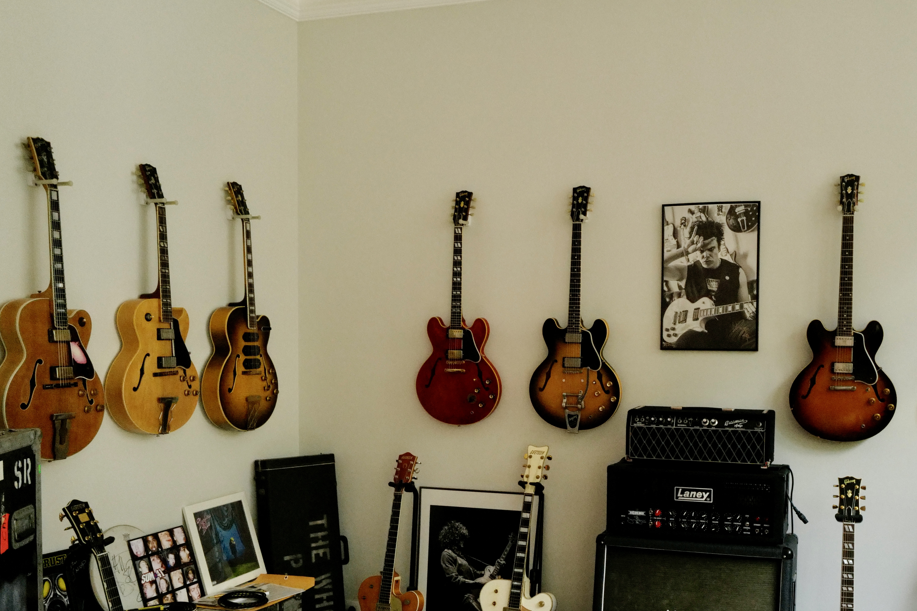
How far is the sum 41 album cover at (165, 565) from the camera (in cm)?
391.7
